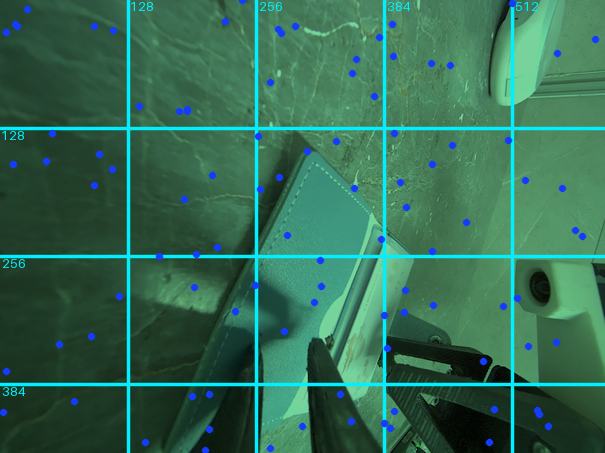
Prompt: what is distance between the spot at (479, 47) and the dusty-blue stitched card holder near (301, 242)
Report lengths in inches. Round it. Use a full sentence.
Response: The real-world distance between the spot at (479, 47) and the dusty-blue stitched card holder near (301, 242) is approximately 10 inches.

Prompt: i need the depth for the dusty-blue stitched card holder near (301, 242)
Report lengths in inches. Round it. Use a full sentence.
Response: The dusty-blue stitched card holder near (301, 242) lies at roughly 4 inches from the camera.

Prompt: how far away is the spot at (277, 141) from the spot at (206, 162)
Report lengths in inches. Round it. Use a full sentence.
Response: The direct distance between the spot at (206, 162) and the spot at (277, 141) works out to 1 inch.

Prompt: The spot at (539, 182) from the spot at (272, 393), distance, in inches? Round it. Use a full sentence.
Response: The spot at (539, 182) and the spot at (272, 393) sit about 31 inches from each other.

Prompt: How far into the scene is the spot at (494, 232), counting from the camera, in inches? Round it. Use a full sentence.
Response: Looking through the camera, the spot at (494, 232) is about 26 inches away.

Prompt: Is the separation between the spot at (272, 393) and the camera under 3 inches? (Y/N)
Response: N

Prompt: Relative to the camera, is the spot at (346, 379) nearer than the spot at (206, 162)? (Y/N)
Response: N

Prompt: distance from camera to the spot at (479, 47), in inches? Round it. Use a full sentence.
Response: The spot at (479, 47) has a depth from the camera of 9 inches.

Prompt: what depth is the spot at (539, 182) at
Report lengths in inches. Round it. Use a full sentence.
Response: From the lens, the spot at (539, 182) is about 25 inches away.

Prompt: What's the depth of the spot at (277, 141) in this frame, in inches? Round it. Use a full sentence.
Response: The camera is separated from the spot at (277, 141) by 3 inches.

